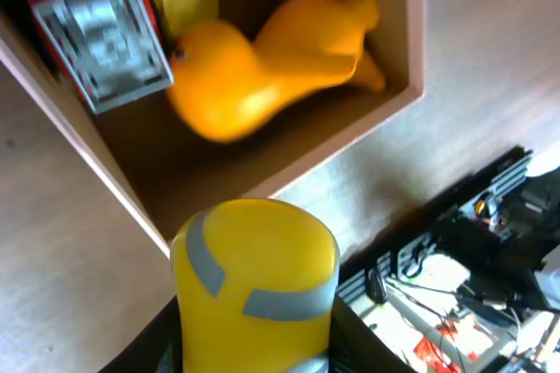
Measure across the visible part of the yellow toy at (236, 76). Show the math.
True size ~ 11.9 cm
Opposite edges: (168, 95), (362, 43)
Size in pixels = sqrt((362 - 168)**2 + (95 - 43)**2) = 201 px
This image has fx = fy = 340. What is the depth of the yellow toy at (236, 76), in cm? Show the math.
Depth = focal length * true size / size in pixels = 340 * 11.9 / 201 = 20.1 cm
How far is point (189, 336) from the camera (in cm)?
8.0
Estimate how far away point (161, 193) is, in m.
0.24
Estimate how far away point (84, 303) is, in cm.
28.6
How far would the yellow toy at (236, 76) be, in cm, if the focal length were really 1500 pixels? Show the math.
Depth = focal length * true size / size in pixels = 1500 * 11.9 / 201 = 88.8 cm
